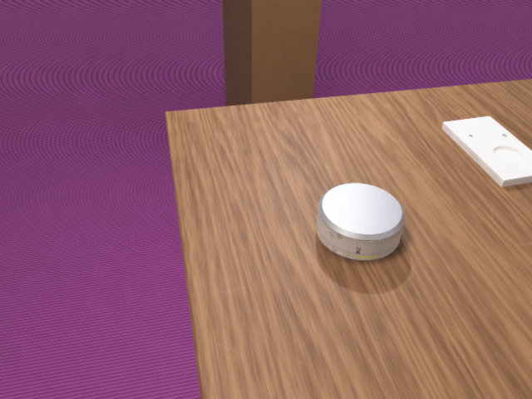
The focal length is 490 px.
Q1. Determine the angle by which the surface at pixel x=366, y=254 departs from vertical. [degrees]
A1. 0°.

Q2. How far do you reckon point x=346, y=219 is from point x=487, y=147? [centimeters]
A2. 26.3 cm.

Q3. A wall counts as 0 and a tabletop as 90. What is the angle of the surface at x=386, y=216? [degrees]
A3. 90°.

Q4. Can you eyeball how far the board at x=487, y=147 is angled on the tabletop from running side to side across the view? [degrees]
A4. 75°.

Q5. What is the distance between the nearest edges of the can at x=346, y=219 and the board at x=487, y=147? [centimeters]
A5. 15.4 cm.

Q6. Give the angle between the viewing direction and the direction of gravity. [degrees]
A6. 51°.

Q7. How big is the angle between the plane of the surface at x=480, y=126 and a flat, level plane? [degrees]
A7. 0°.

